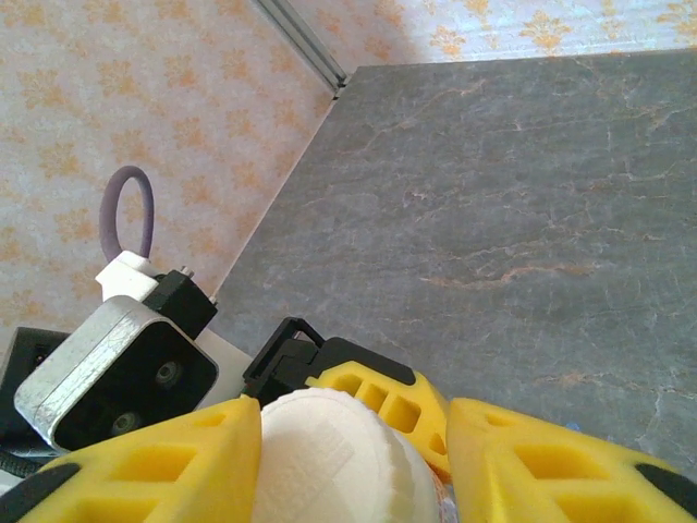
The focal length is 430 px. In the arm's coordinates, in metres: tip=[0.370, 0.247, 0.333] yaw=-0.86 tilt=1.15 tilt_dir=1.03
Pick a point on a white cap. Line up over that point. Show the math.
White cap: pixel (338, 465)
Where the gripper would land: (354, 418)
Gap right in the picture ≈ -0.001 m
Gap up in the picture ≈ -0.010 m
Picture right, in the arm's axes = (cos(yaw), sin(yaw)) = (cos(-0.86), sin(-0.86)) = (0.652, -0.758)
Picture up, in the arm's axes = (-sin(yaw), cos(yaw)) = (0.758, 0.652)
Move = gap right * picture right + gap up * picture up = -0.001 * (0.652, -0.758) + (-0.010) * (0.758, 0.652) = (-0.008, -0.006) m
Target = tip + move = (0.370, 0.247) + (-0.008, -0.006) = (0.362, 0.241) m
Distance to move = sqrt((-0.008)^2 + (-0.006)^2) = 0.010 m
Lined up before the move (within 0.02 m)? 0.010 < 0.02, so yes
